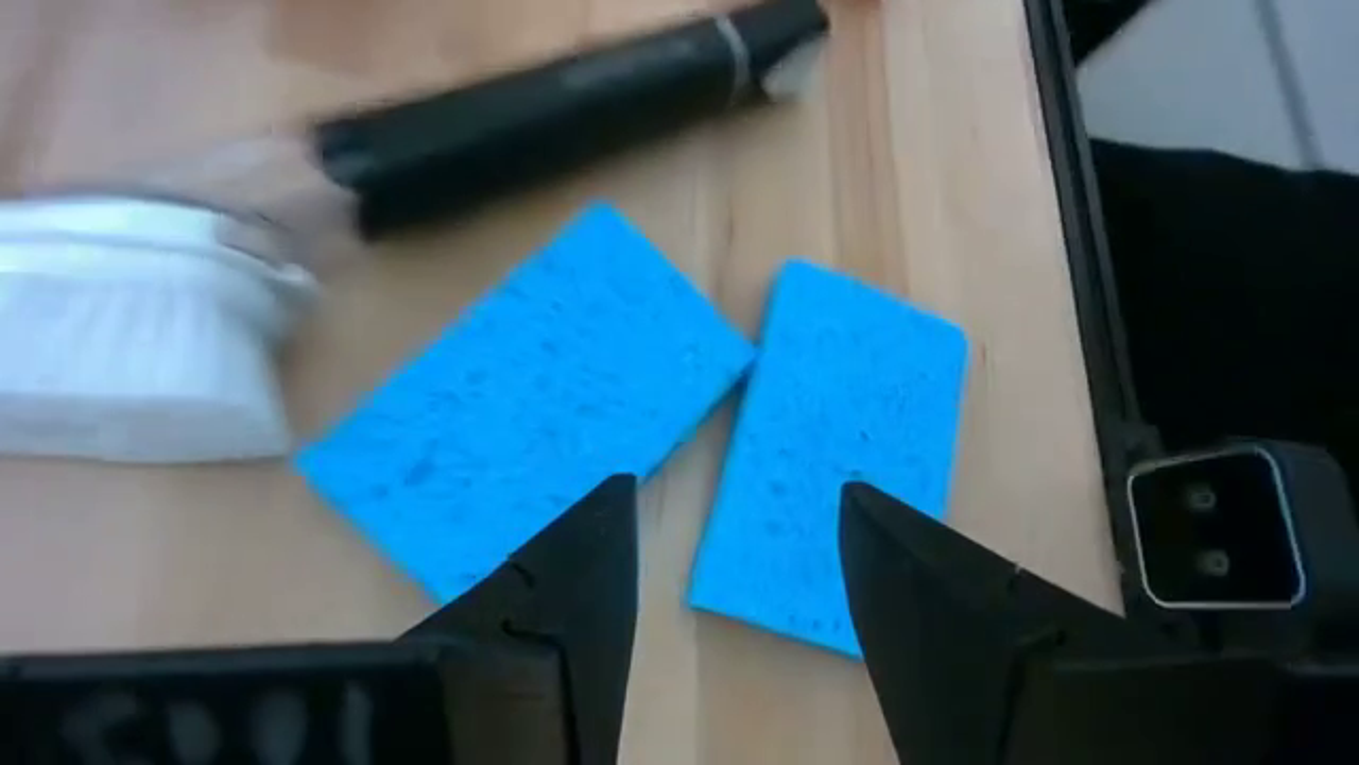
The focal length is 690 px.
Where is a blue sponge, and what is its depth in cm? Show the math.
Pixel: (846, 417)
Edges: (734, 432), (945, 492)
Apparent size = √((945 − 734)² + (492 − 432)²) = 219 px
True size ≈ 6.4 cm
Depth = focal length × true size / apparent size = 690 × 6.4 / 219 = 20.2 cm
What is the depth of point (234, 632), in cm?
15.3
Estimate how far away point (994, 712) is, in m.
0.063
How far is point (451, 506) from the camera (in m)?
0.159
